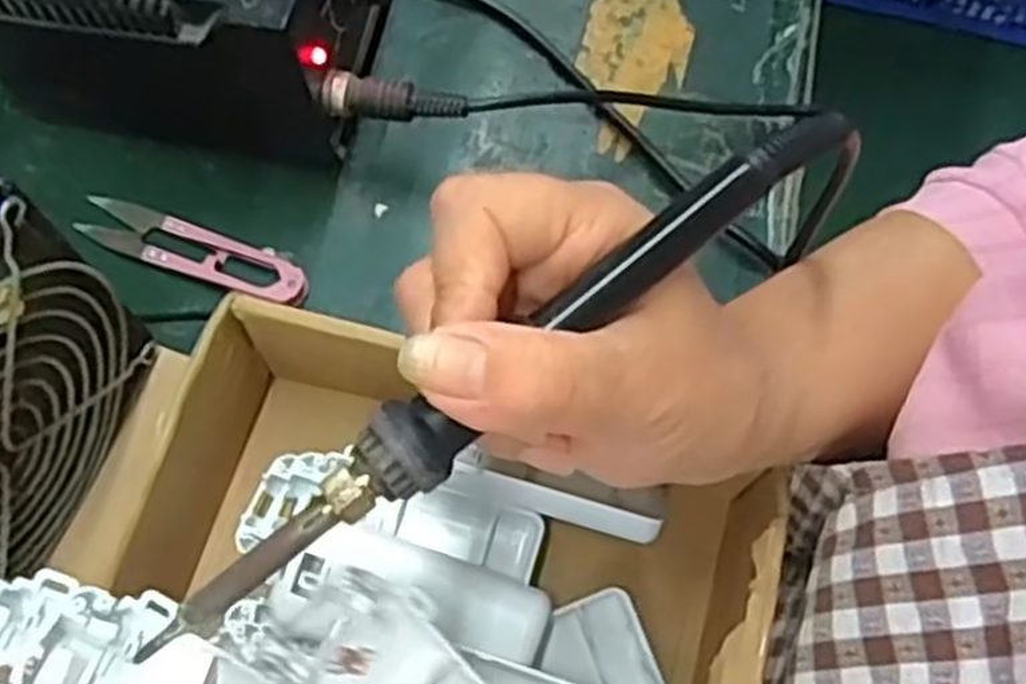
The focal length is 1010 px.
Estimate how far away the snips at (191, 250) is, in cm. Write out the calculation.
Edge pixels: (77, 222), (304, 301)
Real size across the view: about 10.1 cm
Size in pixels = sqrt((304 - 77)^2 + (301 - 222)^2) = 240 px
Distance from the camera = focal length * real size / size in pixels = 1010 * 10.1 / 240 = 42.5 cm
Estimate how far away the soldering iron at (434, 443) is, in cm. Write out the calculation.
Edge pixels: (144, 649), (855, 139)
Real size across the view: about 20.8 cm
Size in pixels = sqrt((855 - 144)^2 + (649 - 139)^2) = 875 px
Distance from the camera = focal length * real size / size in pixels = 1010 * 20.8 / 875 = 24.0 cm
